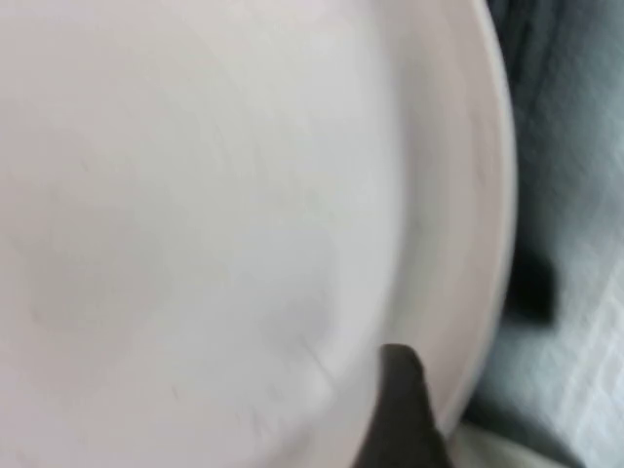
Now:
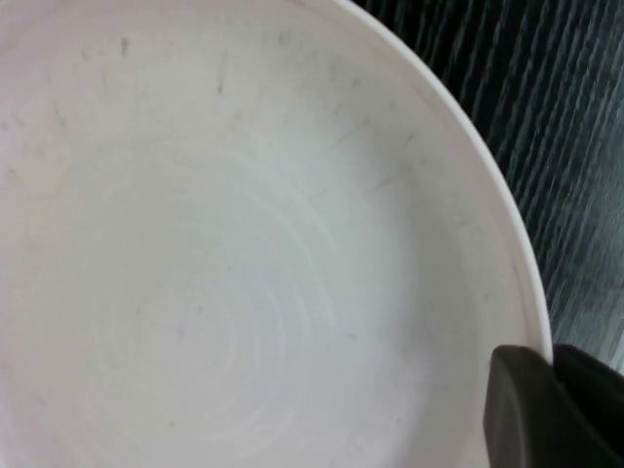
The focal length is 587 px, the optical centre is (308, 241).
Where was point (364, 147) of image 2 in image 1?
out of view
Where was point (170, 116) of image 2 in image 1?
out of view
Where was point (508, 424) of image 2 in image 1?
on the gripper
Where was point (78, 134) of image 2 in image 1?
out of view
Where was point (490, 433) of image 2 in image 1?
on the gripper
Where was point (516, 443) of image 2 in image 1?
on the gripper
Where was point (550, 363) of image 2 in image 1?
on the gripper
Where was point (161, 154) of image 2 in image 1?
out of view
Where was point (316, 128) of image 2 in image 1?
out of view
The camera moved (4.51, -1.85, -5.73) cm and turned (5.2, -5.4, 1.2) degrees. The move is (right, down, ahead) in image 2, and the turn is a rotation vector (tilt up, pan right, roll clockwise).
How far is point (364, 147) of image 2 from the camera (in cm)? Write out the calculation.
Match in image 1: out of view, so can't triangulate
Depth ≈ 14.1 cm
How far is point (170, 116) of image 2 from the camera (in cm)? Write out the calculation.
Match in image 1: out of view, so can't triangulate
Depth ≈ 14.0 cm
